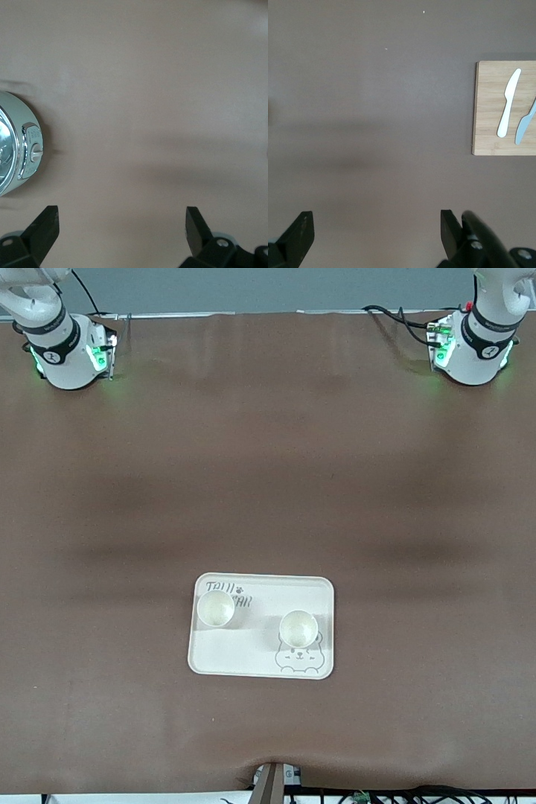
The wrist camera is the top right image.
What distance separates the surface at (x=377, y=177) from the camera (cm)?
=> 58.4 centimeters
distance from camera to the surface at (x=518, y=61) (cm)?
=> 54.5 centimeters
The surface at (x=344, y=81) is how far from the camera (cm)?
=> 54.4 centimeters
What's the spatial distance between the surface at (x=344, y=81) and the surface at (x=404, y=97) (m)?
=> 0.158 meters
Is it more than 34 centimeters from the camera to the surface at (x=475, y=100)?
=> yes
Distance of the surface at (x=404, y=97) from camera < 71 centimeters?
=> yes
